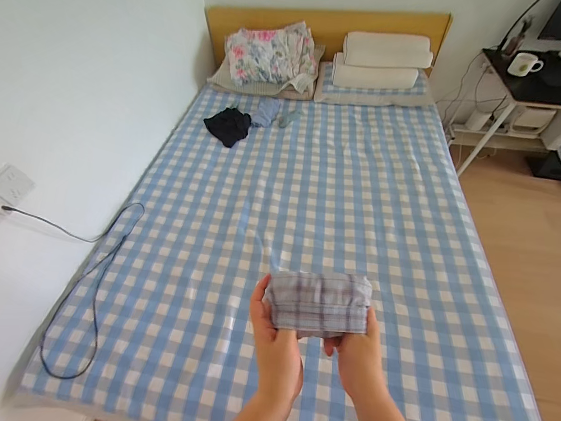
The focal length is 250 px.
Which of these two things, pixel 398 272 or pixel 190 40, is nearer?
pixel 398 272

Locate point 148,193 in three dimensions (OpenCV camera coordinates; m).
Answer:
(-0.603, -0.079, 1.160)

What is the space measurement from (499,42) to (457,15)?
0.985 ft

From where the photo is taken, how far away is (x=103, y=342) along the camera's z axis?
804 mm

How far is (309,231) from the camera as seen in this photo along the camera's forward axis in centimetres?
102.4

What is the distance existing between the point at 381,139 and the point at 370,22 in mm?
885

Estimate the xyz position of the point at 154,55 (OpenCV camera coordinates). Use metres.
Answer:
(-0.713, -0.878, 1.445)

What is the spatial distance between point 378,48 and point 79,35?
146.5cm

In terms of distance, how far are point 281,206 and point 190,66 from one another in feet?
4.028

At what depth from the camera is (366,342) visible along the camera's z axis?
1.075 ft

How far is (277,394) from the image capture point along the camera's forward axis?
0.298 meters

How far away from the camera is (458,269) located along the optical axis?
0.919 meters

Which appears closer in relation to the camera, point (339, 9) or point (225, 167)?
point (225, 167)

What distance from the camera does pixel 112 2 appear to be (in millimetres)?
1170

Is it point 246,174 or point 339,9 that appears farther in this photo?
point 339,9

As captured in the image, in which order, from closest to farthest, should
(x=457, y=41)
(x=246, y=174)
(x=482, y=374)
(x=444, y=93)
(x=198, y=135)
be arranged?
(x=482, y=374) < (x=246, y=174) < (x=198, y=135) < (x=457, y=41) < (x=444, y=93)

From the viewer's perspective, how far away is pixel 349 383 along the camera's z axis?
1.072 ft

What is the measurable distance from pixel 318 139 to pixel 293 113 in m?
0.265

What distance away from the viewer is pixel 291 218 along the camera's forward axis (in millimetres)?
1064

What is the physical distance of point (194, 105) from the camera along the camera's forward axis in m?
1.591

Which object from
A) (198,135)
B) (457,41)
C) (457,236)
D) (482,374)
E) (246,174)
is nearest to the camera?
(482,374)

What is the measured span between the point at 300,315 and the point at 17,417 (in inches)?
43.75

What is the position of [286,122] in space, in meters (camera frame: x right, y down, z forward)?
(0.032, -0.500, 1.443)
